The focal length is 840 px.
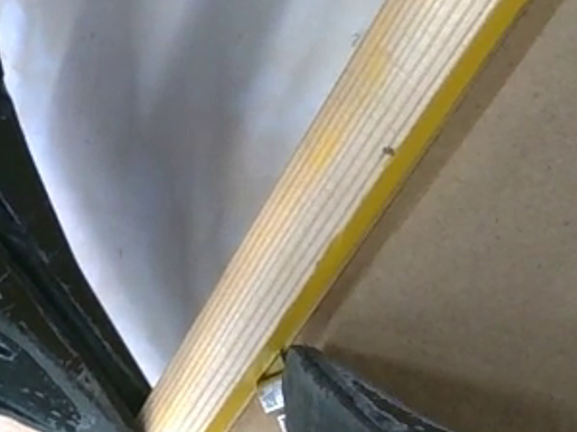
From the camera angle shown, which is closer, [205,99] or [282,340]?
[282,340]

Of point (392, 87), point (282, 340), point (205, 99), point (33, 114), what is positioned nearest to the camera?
point (392, 87)

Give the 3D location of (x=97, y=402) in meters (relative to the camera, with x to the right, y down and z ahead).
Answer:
(-0.038, 0.037, 0.161)

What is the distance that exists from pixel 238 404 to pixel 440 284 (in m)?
0.05

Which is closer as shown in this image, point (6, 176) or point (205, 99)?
point (6, 176)

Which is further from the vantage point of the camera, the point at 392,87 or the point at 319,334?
the point at 319,334

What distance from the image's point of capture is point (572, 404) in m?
0.13

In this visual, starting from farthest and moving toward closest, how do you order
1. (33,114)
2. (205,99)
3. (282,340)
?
1. (33,114)
2. (205,99)
3. (282,340)

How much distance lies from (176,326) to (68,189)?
48 mm

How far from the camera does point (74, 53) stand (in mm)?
200

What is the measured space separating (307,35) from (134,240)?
67 millimetres

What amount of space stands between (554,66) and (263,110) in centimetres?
5.7

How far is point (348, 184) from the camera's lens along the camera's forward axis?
13.3 centimetres

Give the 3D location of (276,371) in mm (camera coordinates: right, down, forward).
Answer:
(-3, 29, 155)

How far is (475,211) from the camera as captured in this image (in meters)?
0.13

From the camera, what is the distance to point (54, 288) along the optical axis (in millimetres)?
152

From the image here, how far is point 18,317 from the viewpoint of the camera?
0.475 feet

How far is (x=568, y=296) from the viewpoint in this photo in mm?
129

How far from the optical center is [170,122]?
18.2 cm

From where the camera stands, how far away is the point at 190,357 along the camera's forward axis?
0.522ft

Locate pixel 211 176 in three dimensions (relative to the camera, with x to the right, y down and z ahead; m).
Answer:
(-0.017, -0.008, 0.176)

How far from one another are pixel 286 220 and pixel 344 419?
36 millimetres

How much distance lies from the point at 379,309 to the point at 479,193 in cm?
2.6
